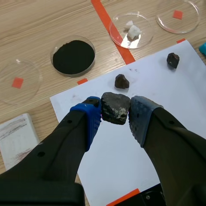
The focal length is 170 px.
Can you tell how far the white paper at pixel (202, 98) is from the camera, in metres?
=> 0.303
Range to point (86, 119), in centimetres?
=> 11.6
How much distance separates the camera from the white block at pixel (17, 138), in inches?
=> 10.8
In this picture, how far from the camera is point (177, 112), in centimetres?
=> 29.6
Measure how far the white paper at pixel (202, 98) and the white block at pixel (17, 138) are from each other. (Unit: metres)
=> 0.329
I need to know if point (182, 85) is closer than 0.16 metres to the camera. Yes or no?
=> No
